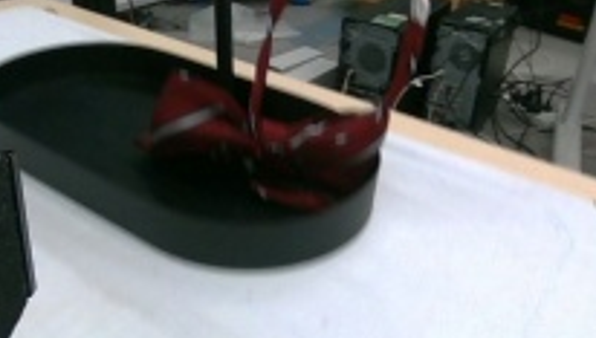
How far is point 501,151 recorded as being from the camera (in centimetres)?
49.2

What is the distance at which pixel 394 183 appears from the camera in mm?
401

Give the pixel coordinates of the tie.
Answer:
(258, 140)

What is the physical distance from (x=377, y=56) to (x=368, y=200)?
138.2 cm

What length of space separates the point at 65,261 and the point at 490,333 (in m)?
0.208

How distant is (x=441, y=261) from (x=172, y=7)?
2760 mm

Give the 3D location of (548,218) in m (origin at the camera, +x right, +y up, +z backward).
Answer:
(0.145, -0.028, -0.378)

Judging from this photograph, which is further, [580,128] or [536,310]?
[580,128]

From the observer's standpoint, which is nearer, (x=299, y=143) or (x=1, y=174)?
(x=1, y=174)

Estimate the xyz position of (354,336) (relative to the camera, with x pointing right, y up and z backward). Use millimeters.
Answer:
(25, -75, -286)

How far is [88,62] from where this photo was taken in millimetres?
501

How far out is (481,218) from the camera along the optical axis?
1.225 feet

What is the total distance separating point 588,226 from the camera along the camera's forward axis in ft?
1.223

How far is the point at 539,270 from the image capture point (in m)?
0.335

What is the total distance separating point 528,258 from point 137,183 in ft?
0.741

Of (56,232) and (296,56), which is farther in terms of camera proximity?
(296,56)

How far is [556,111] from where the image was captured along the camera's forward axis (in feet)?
6.755

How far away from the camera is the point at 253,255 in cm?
31.4
